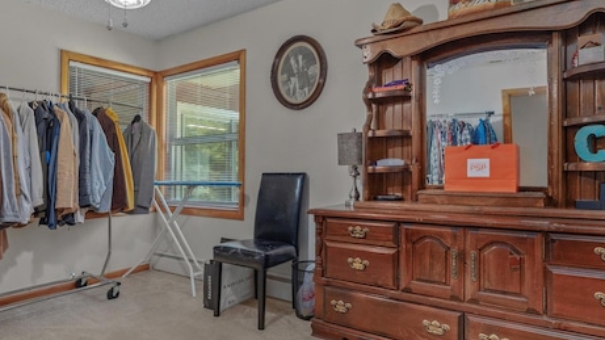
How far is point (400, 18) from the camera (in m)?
2.678
